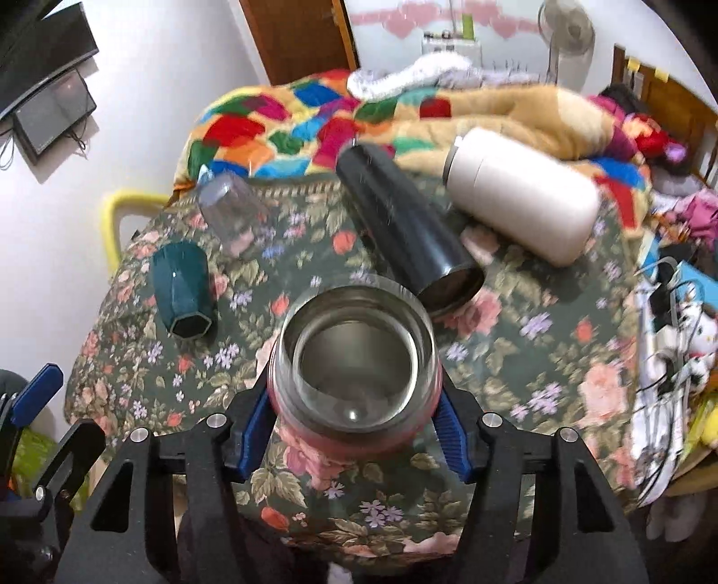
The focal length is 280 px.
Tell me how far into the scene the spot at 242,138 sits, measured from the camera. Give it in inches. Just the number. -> 22.4
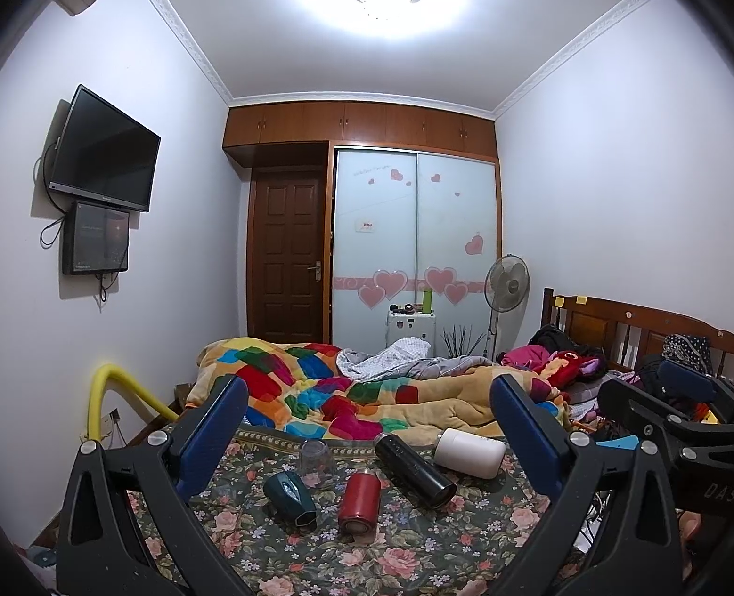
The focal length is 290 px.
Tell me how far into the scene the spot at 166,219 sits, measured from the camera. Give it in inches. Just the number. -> 57.0
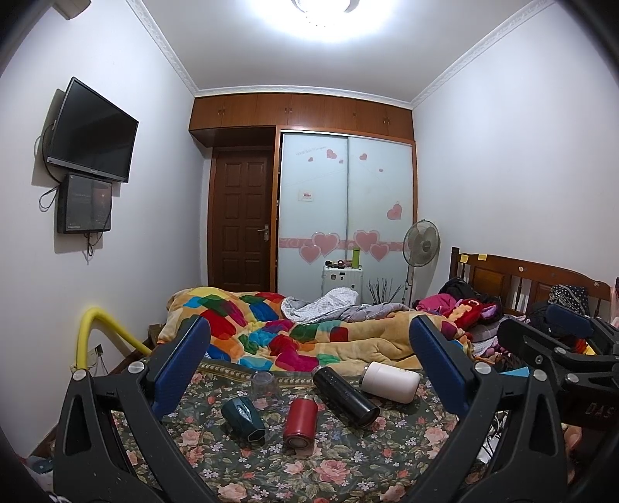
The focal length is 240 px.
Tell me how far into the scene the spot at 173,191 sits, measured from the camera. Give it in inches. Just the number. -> 79.2
